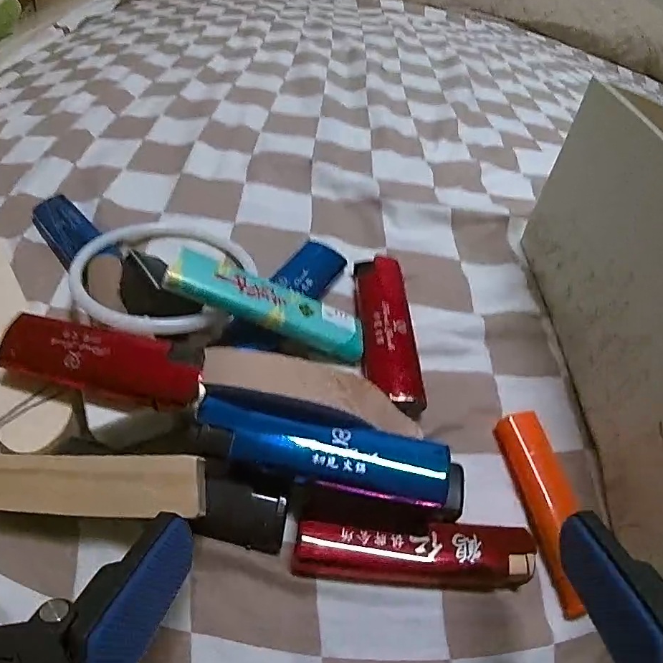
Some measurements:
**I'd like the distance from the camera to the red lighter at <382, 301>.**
18.6 cm

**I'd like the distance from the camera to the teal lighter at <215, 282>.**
14.7 cm

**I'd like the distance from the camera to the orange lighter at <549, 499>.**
15.2 cm

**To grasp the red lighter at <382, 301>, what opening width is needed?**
2.1 cm

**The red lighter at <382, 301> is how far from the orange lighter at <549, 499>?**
10.6 cm

